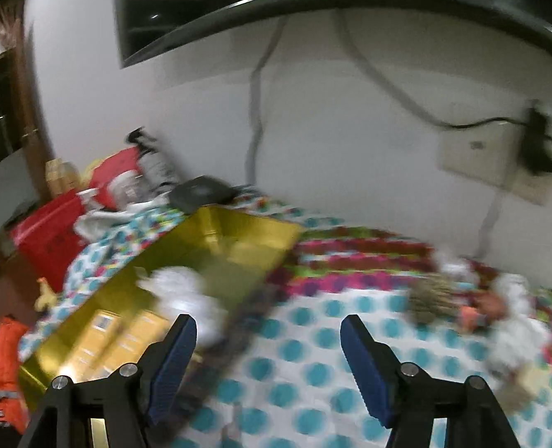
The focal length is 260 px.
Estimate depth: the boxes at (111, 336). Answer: About 6.6 inches
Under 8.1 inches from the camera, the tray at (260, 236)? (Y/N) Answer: N
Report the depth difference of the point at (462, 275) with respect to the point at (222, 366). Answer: About 1.9 inches
